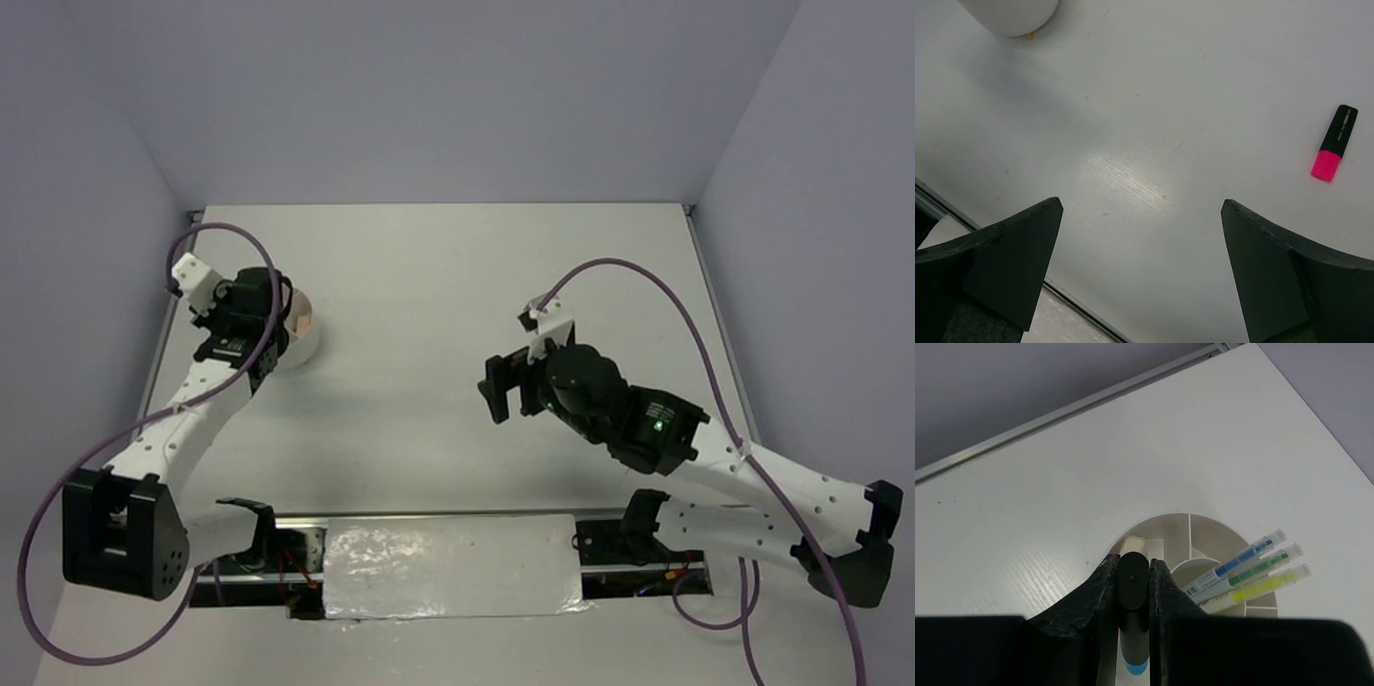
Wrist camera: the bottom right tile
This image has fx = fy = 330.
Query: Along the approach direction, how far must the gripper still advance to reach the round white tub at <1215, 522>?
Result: 9.3cm
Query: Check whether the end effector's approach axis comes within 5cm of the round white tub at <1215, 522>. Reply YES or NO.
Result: NO
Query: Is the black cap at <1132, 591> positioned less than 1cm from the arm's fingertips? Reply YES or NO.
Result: NO
